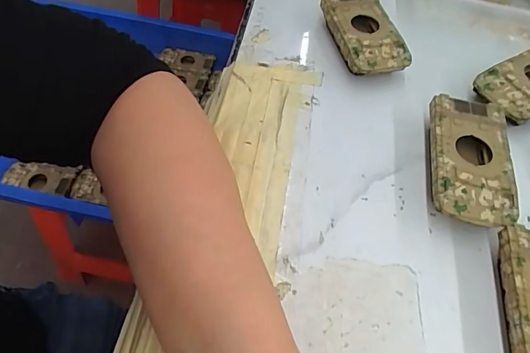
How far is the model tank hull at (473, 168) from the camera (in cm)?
28.8
